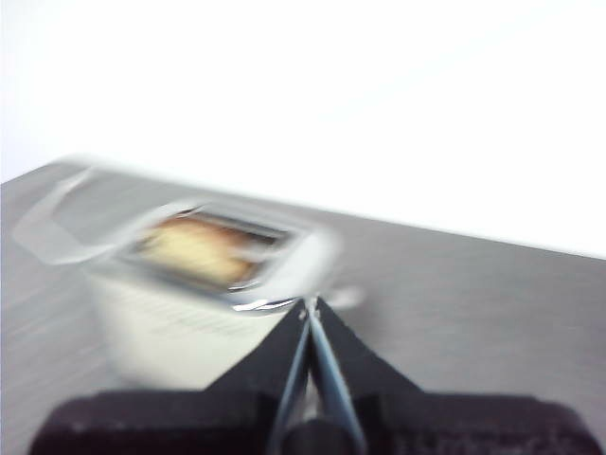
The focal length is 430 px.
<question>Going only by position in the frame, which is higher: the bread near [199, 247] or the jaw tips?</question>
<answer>the bread near [199, 247]</answer>
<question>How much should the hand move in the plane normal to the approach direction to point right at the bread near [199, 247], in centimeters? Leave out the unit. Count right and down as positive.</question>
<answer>(-12.1, 11.8)</answer>
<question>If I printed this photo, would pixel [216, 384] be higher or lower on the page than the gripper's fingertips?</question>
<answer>lower</answer>
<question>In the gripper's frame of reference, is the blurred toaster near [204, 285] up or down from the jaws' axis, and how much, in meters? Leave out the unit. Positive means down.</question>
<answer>0.131</answer>
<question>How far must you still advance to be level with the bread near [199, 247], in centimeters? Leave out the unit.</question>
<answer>32.0</answer>
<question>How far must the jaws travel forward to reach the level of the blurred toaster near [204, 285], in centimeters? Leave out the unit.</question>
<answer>26.0</answer>
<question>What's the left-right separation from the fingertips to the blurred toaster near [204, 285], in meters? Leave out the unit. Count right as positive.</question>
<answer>-0.103</answer>
